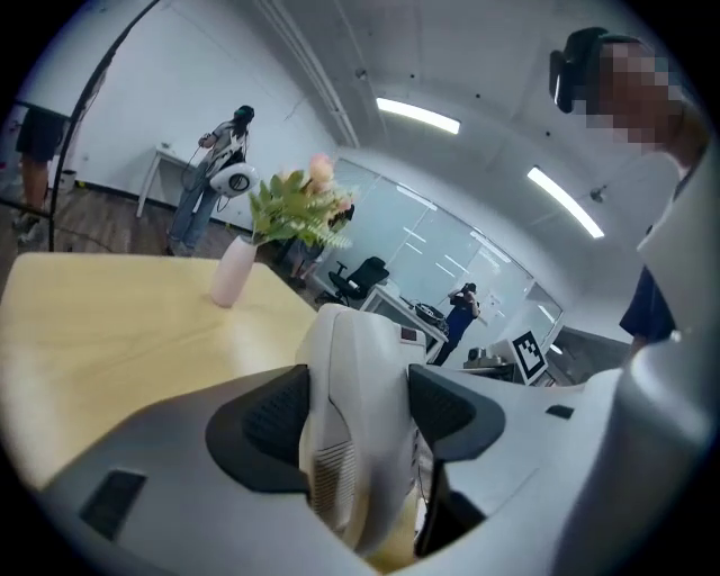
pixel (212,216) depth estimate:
231.9 cm
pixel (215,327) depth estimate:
23.9 cm
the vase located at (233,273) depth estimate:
27.3 cm
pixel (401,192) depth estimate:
301.8 cm
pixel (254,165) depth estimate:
235.8 cm
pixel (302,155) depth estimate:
290.9 cm
